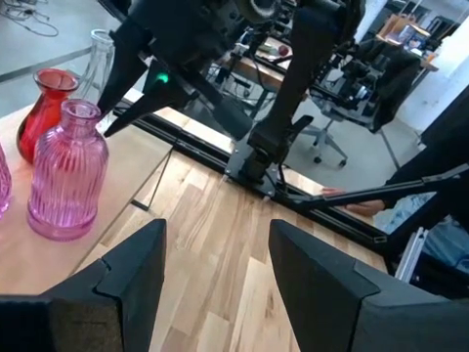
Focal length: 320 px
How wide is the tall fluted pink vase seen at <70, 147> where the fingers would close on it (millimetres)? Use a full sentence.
The breadth of the tall fluted pink vase seen at <70, 147> is about 56 millimeters.

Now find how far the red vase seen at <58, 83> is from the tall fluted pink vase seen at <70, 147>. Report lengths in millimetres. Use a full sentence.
Measured point to point, the tall fluted pink vase seen at <70, 147> and the red vase seen at <58, 83> are 105 millimeters apart.

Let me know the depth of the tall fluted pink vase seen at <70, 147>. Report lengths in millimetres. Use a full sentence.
The camera is separated from the tall fluted pink vase seen at <70, 147> by 251 millimeters.

